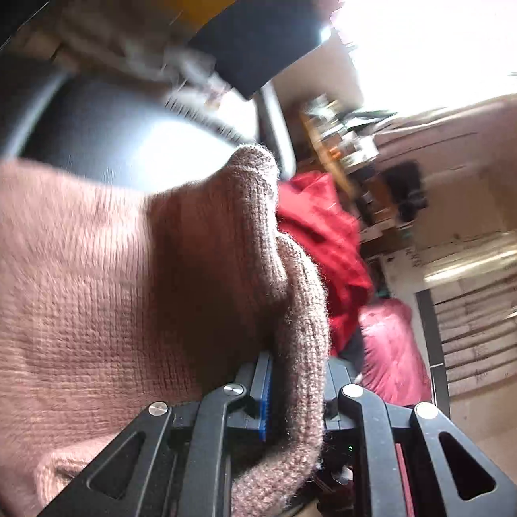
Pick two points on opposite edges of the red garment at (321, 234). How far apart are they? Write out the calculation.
Actual size ≈ 36.4 cm
Edges: (297, 175), (358, 322)
Apparent size = √((358 - 297)² + (322 - 175)²) = 159 px
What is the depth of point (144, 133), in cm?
24.0
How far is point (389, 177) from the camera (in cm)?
206.6
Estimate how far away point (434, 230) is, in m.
2.50
